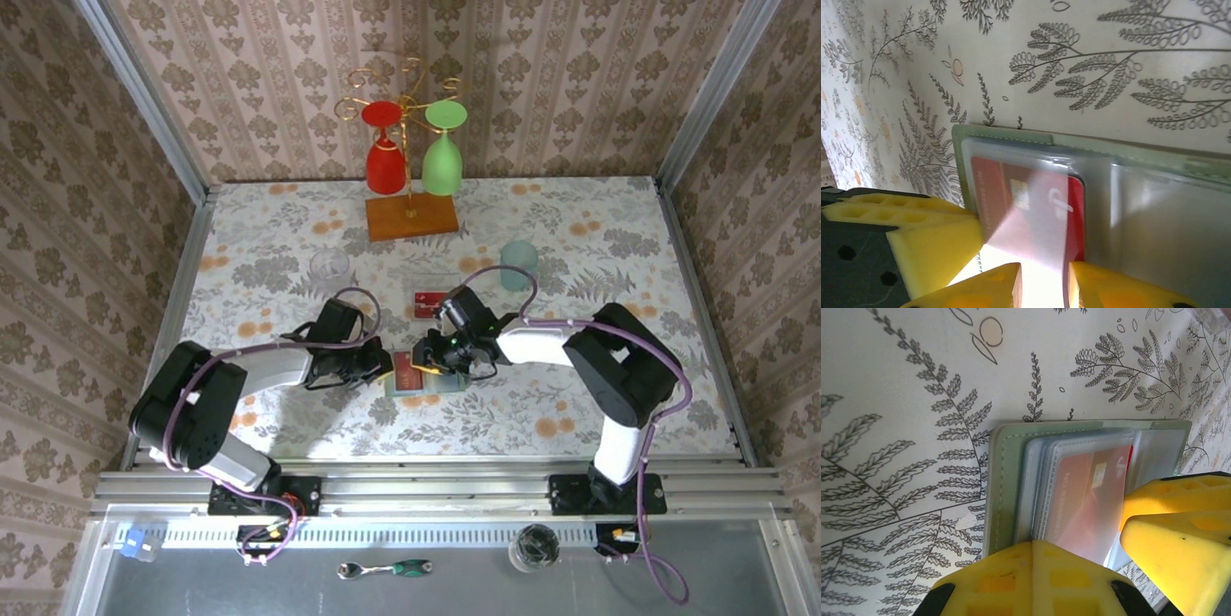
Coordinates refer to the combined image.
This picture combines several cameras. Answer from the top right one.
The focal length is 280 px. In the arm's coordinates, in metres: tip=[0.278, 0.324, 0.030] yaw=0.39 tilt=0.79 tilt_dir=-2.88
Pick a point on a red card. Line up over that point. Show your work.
Red card: pixel (999, 191)
Going straight down, the gripper lands at: (1060, 264)
Gap right in the image ≈ -0.030 m
Gap up in the image ≈ 0.020 m
Image right, in the arm's axes = (cos(yaw), sin(yaw)) = (cos(0.39), sin(0.39)) = (0.925, 0.380)
Image up, in the arm's axes = (-sin(yaw), cos(yaw)) = (-0.380, 0.925)
Move = gap right × image right + gap up × image up = -0.030 × (0.925, 0.380) + 0.020 × (-0.380, 0.925) = (-0.035, 0.007) m
Target = tip + move = (0.278, 0.324) + (-0.035, 0.007) = (0.243, 0.331) m
Length of the move = √((-0.035)² + 0.007²) = 0.036 m
Lined up before the move (within 0.02 m)? 0.036 ≥ 0.02, so no
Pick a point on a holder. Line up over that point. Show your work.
Holder: pixel (1005, 133)
Going straight down, the gripper lands at: (1060, 264)
Gap right in the image ≈ -0.035 m
Gap up in the image ≈ 0.041 m
Image right, in the arm's axes = (cos(yaw), sin(yaw)) = (cos(0.39), sin(0.39)) = (0.925, 0.380)
Image up, in the arm's axes = (-sin(yaw), cos(yaw)) = (-0.380, 0.925)
Move = gap right × image right + gap up × image up = -0.035 × (0.925, 0.380) + 0.041 × (-0.380, 0.925) = (-0.048, 0.025) m
Target = tip + move = (0.278, 0.324) + (-0.048, 0.025) = (0.230, 0.349) m
Length of the move = √((-0.048)² + 0.025²) = 0.054 m
Lined up before the move (within 0.02 m)? 0.054 ≥ 0.02, so no
